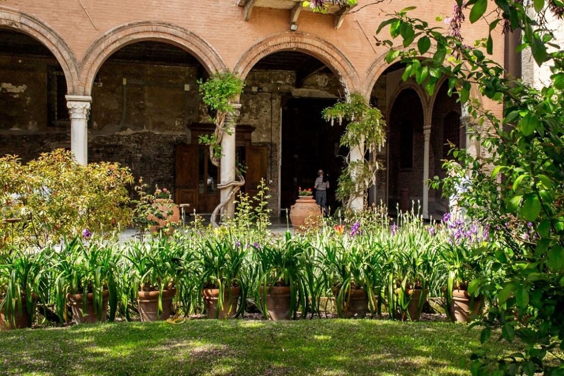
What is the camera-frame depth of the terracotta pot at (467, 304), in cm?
459.4
